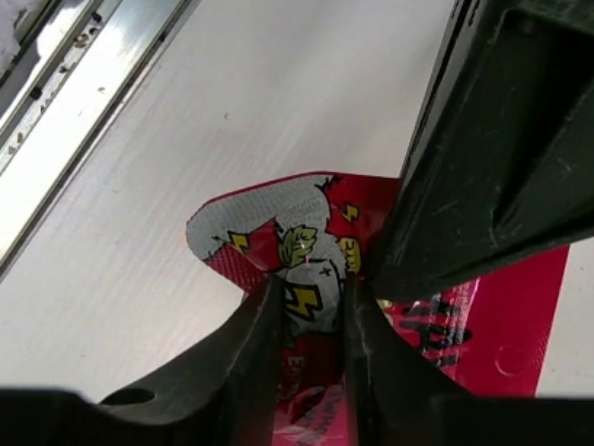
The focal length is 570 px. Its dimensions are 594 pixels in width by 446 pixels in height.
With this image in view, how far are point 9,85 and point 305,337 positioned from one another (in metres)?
0.178

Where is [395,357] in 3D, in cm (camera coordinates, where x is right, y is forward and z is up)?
(1.6, 9.1, -2.2)

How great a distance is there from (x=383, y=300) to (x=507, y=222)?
0.118 feet

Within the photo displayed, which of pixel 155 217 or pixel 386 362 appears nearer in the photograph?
pixel 386 362

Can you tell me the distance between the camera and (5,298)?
248 millimetres

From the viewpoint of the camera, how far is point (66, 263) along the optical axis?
25.0 centimetres

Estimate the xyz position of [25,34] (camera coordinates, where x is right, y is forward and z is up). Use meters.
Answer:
(-0.109, 0.238, 0.076)

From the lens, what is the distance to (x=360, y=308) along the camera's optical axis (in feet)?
0.388

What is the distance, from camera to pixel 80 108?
0.243 meters

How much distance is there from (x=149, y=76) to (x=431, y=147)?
0.162 m

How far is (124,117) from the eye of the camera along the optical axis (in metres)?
0.246

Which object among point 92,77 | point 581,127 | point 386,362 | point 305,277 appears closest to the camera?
point 386,362

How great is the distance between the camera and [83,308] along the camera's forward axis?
254 millimetres

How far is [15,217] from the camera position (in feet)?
0.804

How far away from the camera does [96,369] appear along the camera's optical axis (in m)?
0.259

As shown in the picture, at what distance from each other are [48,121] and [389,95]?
14.7 cm

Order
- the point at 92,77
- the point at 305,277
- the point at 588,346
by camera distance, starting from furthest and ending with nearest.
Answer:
the point at 588,346 → the point at 92,77 → the point at 305,277

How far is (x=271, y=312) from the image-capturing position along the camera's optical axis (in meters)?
0.119

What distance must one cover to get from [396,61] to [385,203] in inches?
5.56

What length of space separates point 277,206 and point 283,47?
0.132 meters

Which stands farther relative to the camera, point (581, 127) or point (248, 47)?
point (248, 47)

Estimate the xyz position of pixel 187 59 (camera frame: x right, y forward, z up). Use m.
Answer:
(-0.046, 0.246, 0.069)

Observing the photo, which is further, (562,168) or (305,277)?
(305,277)
